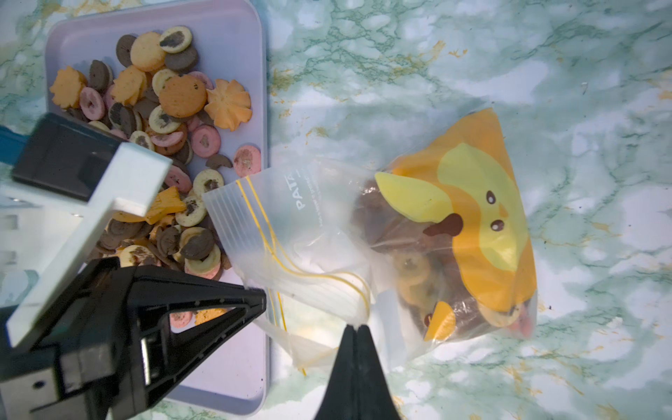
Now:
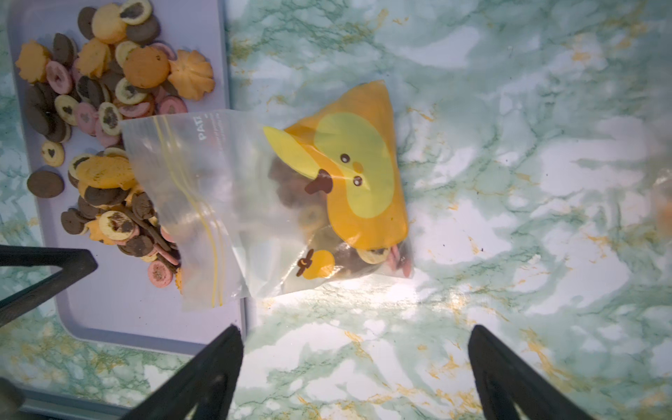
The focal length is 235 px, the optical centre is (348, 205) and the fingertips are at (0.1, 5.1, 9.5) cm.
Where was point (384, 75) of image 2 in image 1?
[439, 110]
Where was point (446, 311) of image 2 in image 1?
[505, 377]
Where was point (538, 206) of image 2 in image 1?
[619, 261]
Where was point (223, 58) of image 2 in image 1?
[264, 88]
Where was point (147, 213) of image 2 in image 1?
[171, 249]
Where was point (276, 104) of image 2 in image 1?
[316, 136]
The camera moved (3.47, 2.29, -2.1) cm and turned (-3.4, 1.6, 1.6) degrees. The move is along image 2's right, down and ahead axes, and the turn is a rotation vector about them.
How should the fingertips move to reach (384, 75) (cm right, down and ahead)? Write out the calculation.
Match in image 1: (439, 110)
Lens distortion: small
Corrected for the turn = (439, 110) rotated by (3.4, -1.6, -1.6) degrees = (431, 92)
Shift in x = 431 − 384 = 47 px
Pixels from centre = 431 − 348 = 83 px
Depth = (focal length × move right − pixels from centre × move ahead) / shift = (235 × 3.47 − 83 × (-2.1)) / 47 = (815.45 − (-174.3)) / 47 = 989.75 / 47 = 21.1 cm
Right of the camera ≈ 3.2 cm
Down from the camera ≈ -11.0 cm
Offset = (right, down, depth) − fingertips = (3.2, -11.0, 21.1) − (0.1, 5.1, 9.5) = (3.1, -16.1, 11.6) cm
Would the fingertips close on that exact spot? no
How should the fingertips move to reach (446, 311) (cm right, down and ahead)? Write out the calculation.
Match in image 1: (505, 377)
Lens distortion: small
Corrected for the turn = (505, 377) rotated by (3.4, -1.6, -1.6) degrees = (494, 350)
Shift in x = 494 − 446 = 48 px
Pixels from centre = 494 − 348 = 146 px
Depth = (focal length × move right − pixels from centre × move ahead) / shift = (235 × 3.47 − 146 × (-2.1)) / 48 = (815.45 − (-306.6)) / 48 = 1122.05 / 48 = 23.4 cm
Right of the camera ≈ 9.7 cm
Down from the camera ≈ 9.8 cm
Offset = (right, down, depth) − fingertips = (9.7, 9.8, 23.4) − (0.1, 5.1, 9.5) = (9.6, 4.7, 13.9) cm
Would the fingertips close on that exact spot? no
